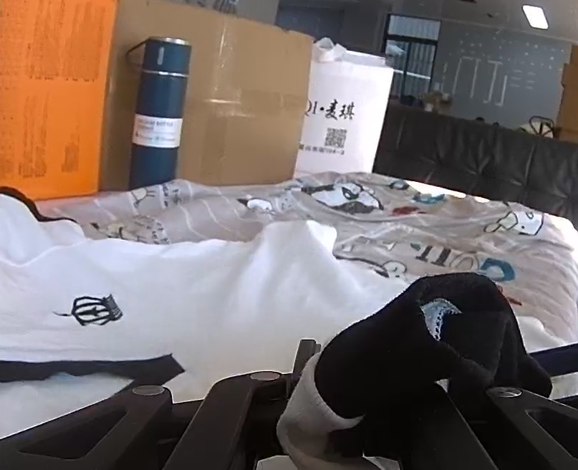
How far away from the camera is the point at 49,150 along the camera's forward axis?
0.628 meters

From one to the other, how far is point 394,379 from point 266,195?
0.643m

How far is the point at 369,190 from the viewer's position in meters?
0.880

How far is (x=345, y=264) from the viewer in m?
0.482

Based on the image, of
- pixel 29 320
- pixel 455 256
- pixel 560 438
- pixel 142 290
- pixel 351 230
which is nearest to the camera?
pixel 560 438

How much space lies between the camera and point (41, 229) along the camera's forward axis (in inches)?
16.51

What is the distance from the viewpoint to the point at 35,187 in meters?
0.624

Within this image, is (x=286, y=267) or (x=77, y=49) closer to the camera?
(x=286, y=267)

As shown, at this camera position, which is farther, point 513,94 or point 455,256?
point 513,94

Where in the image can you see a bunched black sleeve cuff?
(432, 337)

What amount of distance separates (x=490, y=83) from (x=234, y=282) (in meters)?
5.294

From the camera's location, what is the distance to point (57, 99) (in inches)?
24.27

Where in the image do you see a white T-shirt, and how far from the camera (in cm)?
(188,294), 39.3 cm

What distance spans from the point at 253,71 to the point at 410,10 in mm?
5063

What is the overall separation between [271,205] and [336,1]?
18.136 feet

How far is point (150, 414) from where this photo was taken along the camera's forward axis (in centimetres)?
8.7

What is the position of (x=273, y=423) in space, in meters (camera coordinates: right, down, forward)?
(-0.003, 0.035, 0.096)

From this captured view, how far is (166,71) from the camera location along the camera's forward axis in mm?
653

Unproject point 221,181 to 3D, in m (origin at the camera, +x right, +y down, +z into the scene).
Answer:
(-0.112, -0.087, 0.879)
